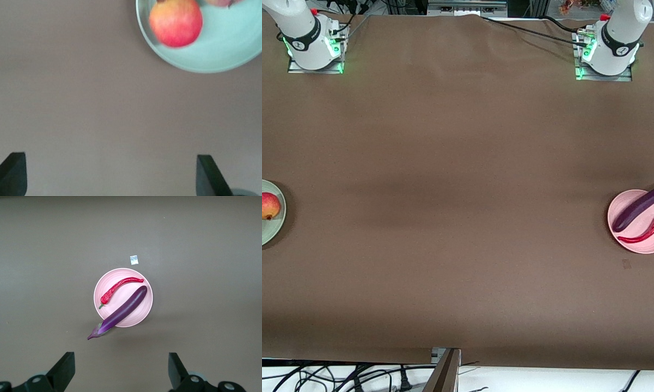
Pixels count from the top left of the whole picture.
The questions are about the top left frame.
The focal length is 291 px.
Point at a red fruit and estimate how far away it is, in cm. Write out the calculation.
Pixel: (176, 20)
Endpoints: (149, 15), (202, 25)
Size in pixels = √((202 - 149)² + (25 - 15)²) = 54 px
True size ≈ 7.5 cm
Depth = focal length · true size / size in pixels = 291 · 7.5 / 54 = 40.4 cm
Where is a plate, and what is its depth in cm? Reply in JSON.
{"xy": [244, 38], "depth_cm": 45.9}
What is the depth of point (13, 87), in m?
0.510
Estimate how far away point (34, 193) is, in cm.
60.0
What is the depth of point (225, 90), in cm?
50.2
